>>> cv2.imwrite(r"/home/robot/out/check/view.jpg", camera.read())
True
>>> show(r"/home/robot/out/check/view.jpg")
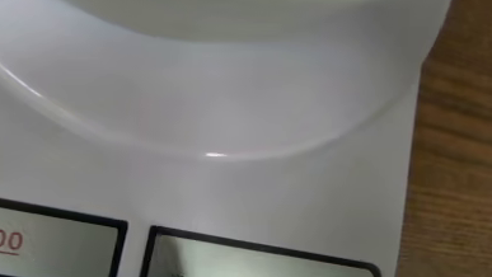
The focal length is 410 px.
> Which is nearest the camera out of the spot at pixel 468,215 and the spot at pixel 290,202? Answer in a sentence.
I'd say the spot at pixel 290,202.
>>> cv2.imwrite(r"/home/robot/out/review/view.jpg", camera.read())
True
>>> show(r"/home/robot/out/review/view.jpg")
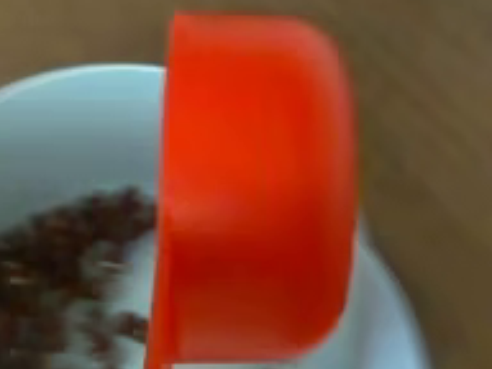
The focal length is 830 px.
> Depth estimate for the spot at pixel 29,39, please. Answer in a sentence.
It's about 12.6 in away.
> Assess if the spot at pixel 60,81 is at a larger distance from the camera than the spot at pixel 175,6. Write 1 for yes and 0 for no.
0
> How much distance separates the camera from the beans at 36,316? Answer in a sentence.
It's 8.8 in away.
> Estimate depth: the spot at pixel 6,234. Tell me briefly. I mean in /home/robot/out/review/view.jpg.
Roughly 9.1 in from the viewpoint.
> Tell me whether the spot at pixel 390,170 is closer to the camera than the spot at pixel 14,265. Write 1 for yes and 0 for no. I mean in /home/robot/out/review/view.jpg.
0
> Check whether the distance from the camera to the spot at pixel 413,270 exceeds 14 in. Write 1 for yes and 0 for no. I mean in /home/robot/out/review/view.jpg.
0
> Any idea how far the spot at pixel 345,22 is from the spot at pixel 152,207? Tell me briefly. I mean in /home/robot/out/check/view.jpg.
Around 2.6 in.
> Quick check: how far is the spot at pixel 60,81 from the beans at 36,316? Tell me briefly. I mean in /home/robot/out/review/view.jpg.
Approximately 2.6 in.
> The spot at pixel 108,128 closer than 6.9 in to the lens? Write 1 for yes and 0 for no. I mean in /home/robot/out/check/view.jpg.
1
